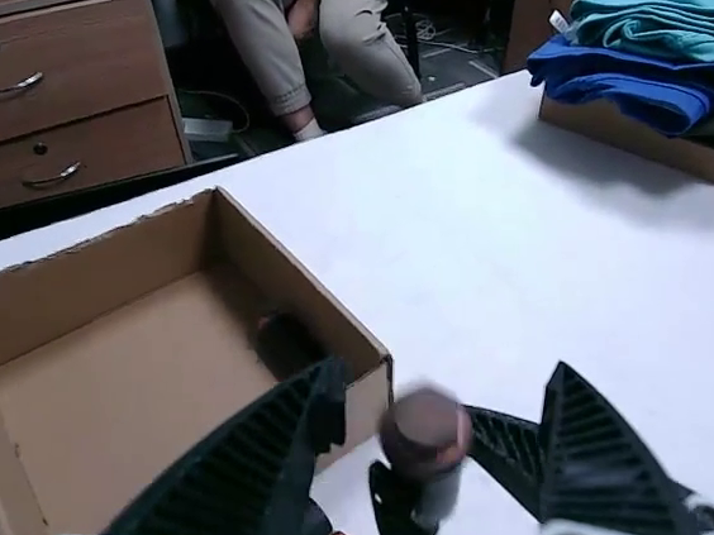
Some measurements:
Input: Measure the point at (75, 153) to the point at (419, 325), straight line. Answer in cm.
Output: 88.4
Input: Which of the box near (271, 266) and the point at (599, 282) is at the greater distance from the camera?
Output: point at (599, 282)
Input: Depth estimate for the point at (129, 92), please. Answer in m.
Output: 0.972
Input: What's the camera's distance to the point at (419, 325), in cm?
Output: 31.0
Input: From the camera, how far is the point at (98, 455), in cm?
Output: 25.6
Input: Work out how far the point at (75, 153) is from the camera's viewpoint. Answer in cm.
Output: 99.3
